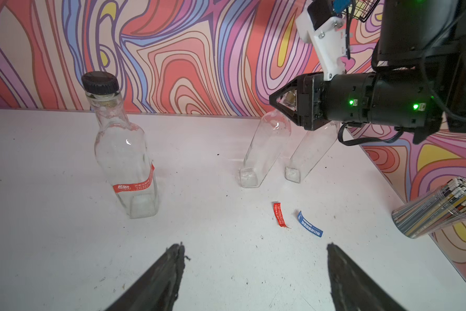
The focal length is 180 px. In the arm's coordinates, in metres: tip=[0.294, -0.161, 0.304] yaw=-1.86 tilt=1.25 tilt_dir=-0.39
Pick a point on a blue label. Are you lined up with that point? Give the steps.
Blue label: at (306, 224)
Where the gripper would land, going straight down: (200, 309)
Error right in the image: about 0.231 m
Error up in the image: about 0.162 m
Image right, in the arm's axes = (cos(yaw), sin(yaw)) = (cos(-1.86), sin(-1.86)) = (-0.285, -0.958)
Image up, in the arm's axes = (-sin(yaw), cos(yaw)) = (0.958, -0.285)
Move = error right * image right + error up * image up = 0.231 * (-0.285, -0.958) + 0.162 * (0.958, -0.285) = (0.089, -0.267) m
Target = tip + move = (0.294, -0.161) + (0.089, -0.267) = (0.383, -0.428) m
Distance to move = sqrt(0.089^2 + (-0.267)^2) = 0.281 m
Lined up (within 0.02 m)? 0.281 >= 0.02, so no
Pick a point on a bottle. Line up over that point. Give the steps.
Bottle: at (121, 153)
Where the gripper would land, going straight down: (200, 309)
Error right in the image: about -0.144 m
Error up in the image: about 0.127 m
Image right, in the arm's axes = (cos(yaw), sin(yaw)) = (cos(-1.86), sin(-1.86)) = (-0.285, -0.958)
Image up, in the arm's axes = (-sin(yaw), cos(yaw)) = (0.958, -0.285)
Move = error right * image right + error up * image up = -0.144 * (-0.285, -0.958) + 0.127 * (0.958, -0.285) = (0.163, 0.102) m
Target = tip + move = (0.294, -0.161) + (0.163, 0.102) = (0.457, -0.059) m
Distance to move = sqrt(0.163^2 + 0.102^2) = 0.192 m
Lined up before moving (within 0.02 m)? 0.192 >= 0.02, so no
